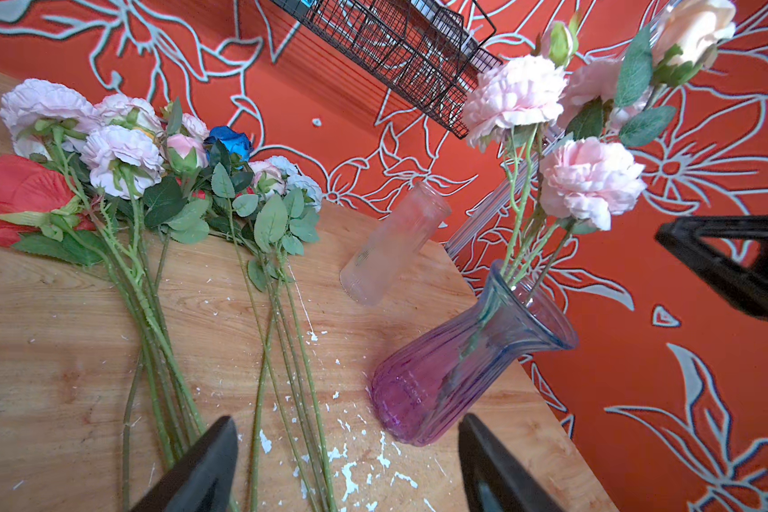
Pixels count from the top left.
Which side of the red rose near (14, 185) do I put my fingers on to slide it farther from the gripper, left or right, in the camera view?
right
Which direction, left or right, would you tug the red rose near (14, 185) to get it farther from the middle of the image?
left
